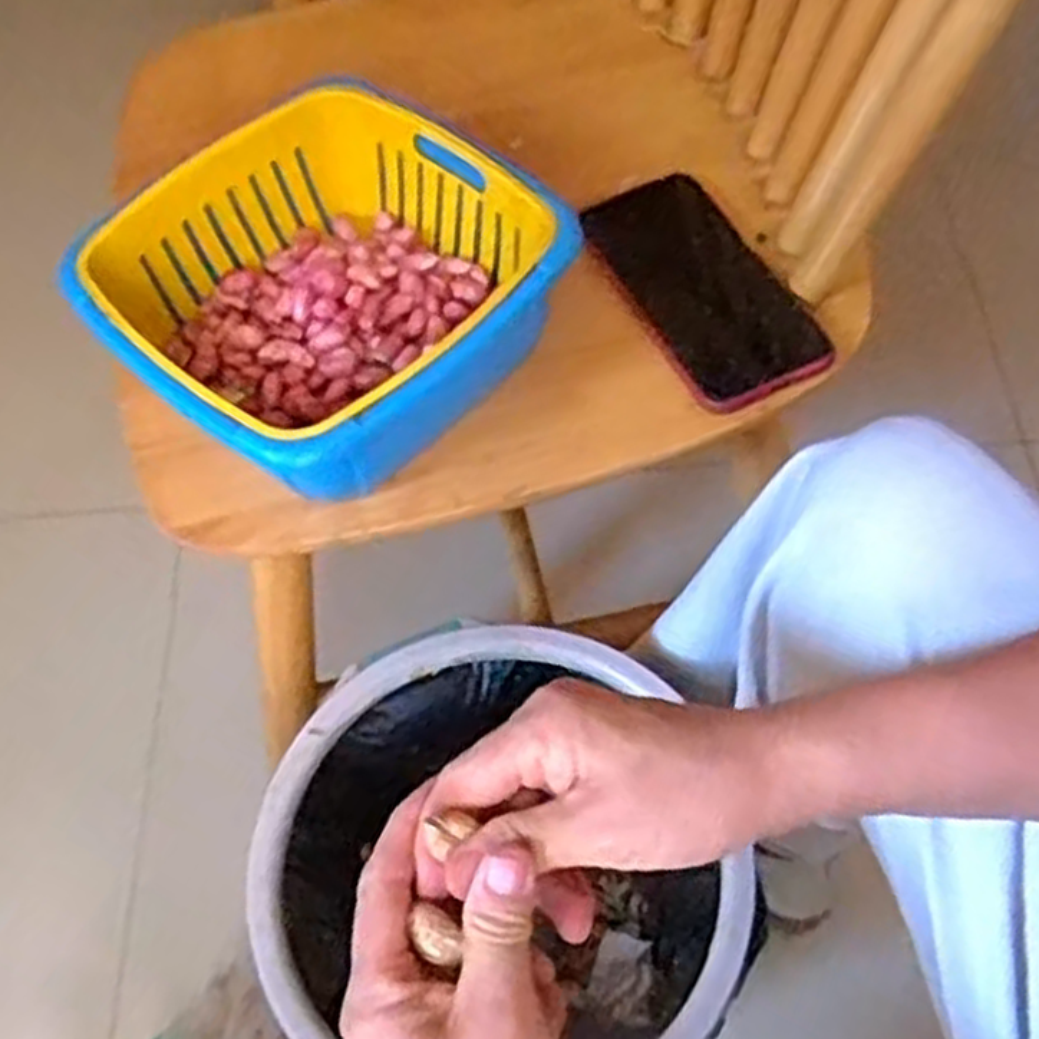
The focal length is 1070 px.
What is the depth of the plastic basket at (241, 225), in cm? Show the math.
Edge pixels: (462, 132), (181, 417)
True size ~ 20.1 cm
Size in pixels = sqrt((462 - 181)**2 + (417 - 132)**2) = 400 px
Distance from the camera = focal length * true size / size in pixels = 1070 * 20.1 / 400 = 53.8 cm
